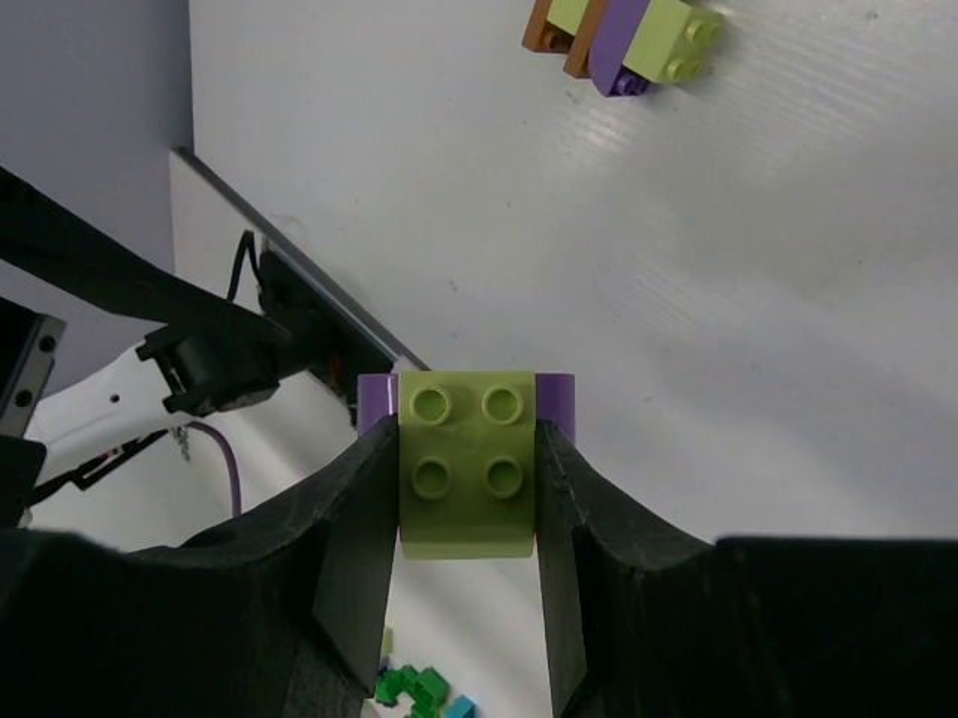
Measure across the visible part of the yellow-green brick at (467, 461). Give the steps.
Actual span ≈ 4.1 cm
Edges: (467, 373), (467, 557)
Apparent span = 557 − 373 = 184 px
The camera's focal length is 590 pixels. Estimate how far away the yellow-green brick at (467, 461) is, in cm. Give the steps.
Depth = focal length × actual span / apparent span = 590 × 4.1 / 184 = 13.1 cm
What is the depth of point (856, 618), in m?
0.03
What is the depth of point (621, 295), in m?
0.34
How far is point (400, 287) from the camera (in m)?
0.48
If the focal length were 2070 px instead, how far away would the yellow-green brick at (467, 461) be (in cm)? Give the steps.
Depth = focal length × actual span / apparent span = 2070 × 4.1 / 184 = 46.1 cm
